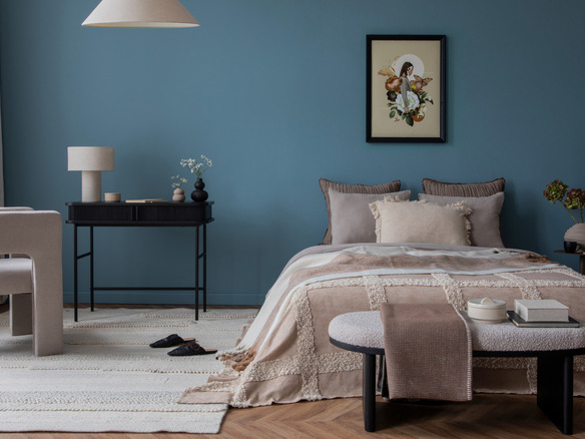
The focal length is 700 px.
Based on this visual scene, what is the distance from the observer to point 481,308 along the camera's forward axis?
9.09 ft

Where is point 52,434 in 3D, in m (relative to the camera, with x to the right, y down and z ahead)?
(-0.93, 0.83, 2.71)

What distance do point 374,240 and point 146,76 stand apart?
2.23 metres

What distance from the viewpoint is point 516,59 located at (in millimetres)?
5458

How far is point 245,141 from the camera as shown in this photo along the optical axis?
554cm

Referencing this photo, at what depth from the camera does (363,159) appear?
5524 millimetres

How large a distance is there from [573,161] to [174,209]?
3.12 metres

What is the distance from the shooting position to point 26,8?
5.52 m

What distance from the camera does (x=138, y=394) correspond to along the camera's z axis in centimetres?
318

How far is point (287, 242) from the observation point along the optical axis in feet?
18.3

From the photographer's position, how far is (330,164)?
5532 millimetres

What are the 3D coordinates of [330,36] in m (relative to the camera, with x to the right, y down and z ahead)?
(0.30, -1.43, 5.48)

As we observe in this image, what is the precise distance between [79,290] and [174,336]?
6.01ft

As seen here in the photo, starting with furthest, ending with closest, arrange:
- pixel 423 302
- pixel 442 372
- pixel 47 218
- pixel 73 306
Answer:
pixel 73 306, pixel 47 218, pixel 423 302, pixel 442 372

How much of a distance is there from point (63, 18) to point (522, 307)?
4.34 meters

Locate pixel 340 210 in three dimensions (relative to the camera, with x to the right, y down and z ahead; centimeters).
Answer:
(35, -6, 509)

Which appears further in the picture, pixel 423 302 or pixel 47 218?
pixel 47 218

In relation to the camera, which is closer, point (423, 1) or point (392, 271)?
point (392, 271)

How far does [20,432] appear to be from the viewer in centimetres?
272

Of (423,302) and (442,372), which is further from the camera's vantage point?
(423,302)

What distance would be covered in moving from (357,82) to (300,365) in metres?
2.96

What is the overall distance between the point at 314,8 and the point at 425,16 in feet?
2.86

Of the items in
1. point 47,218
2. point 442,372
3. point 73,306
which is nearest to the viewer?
point 442,372
